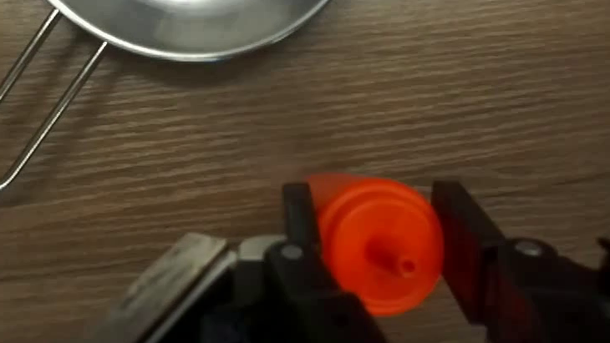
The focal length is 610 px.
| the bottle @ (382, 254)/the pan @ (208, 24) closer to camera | The bottle. |
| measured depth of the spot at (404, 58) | 10.3in. |
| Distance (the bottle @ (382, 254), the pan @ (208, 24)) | 5.7in. |
